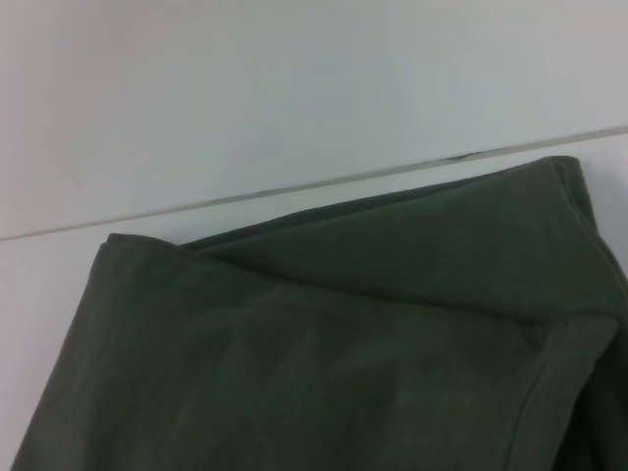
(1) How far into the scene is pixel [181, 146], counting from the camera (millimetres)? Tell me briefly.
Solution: The estimated depth of pixel [181, 146] from the camera is 393 millimetres.
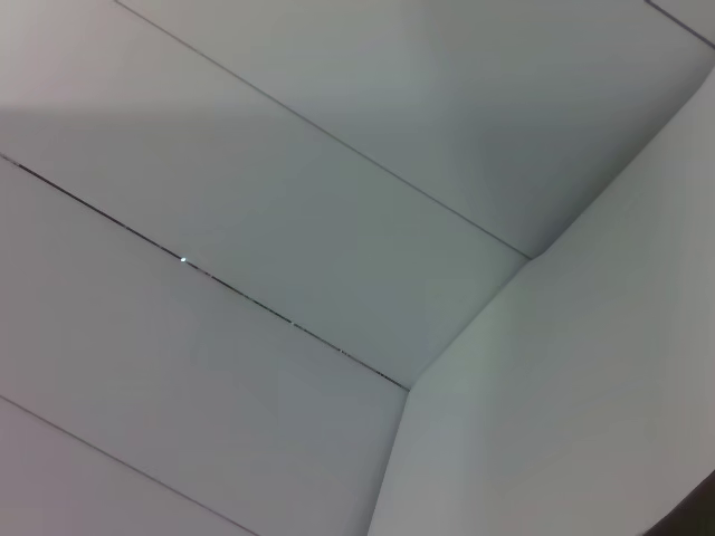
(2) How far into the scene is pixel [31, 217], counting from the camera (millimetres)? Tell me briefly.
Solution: The estimated depth of pixel [31, 217] from the camera is 1143 millimetres.
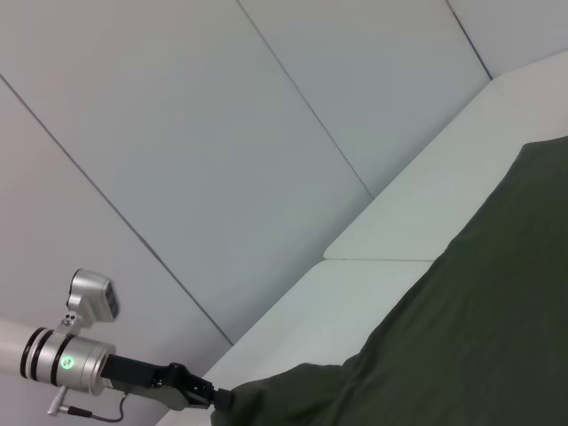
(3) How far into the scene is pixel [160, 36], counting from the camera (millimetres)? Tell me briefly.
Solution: The estimated depth of pixel [160, 36] from the camera is 876 millimetres.
